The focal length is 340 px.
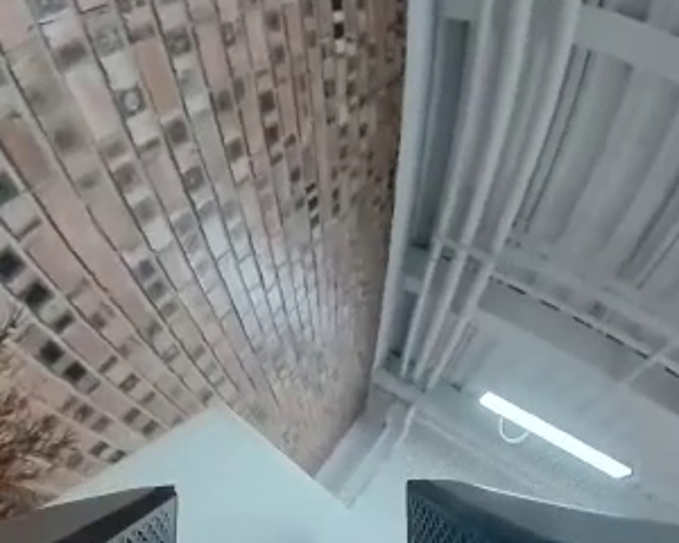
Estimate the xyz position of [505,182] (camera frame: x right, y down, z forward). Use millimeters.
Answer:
(770, -419, 1531)

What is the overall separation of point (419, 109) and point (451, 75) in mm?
375

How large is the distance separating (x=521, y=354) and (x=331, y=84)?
96.17 inches

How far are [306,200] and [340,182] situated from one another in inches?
7.59

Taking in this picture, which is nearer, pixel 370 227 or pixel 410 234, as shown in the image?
pixel 370 227

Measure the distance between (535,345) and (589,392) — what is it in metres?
0.771

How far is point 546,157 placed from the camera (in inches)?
65.51

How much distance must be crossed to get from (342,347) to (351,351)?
25.6 centimetres

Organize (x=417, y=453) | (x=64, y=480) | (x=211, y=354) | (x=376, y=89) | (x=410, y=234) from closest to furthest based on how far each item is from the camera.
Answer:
1. (x=64, y=480)
2. (x=211, y=354)
3. (x=376, y=89)
4. (x=410, y=234)
5. (x=417, y=453)

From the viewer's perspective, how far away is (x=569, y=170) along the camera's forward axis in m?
1.640

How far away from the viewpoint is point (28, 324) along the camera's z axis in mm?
432

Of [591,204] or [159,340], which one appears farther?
[591,204]

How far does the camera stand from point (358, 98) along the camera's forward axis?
1.052 metres

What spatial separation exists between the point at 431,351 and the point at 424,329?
252 mm

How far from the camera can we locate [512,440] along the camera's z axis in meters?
2.633

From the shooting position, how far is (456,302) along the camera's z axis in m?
2.140

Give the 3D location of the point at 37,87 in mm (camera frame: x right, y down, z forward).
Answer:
(-399, -270, 338)

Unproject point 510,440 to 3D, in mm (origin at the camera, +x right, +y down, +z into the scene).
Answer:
(1522, 1417, 2652)

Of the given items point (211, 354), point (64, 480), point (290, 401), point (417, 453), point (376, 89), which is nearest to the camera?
point (64, 480)

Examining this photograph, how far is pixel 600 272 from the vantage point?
5.982 feet

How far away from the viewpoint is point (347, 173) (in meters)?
1.180

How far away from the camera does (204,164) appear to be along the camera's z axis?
655 mm

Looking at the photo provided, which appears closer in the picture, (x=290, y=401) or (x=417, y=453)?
(x=290, y=401)
